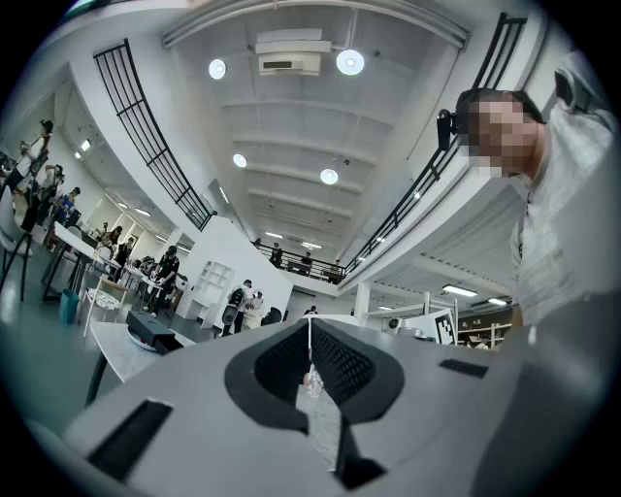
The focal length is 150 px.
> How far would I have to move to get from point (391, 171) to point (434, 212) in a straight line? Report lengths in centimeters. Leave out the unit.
262.0
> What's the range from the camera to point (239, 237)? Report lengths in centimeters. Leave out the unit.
467.7
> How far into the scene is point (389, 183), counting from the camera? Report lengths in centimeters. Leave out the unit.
365.3
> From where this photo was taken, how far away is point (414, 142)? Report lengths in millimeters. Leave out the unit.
2417
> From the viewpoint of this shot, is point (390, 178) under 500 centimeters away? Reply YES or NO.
YES
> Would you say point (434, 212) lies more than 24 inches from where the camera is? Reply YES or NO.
YES
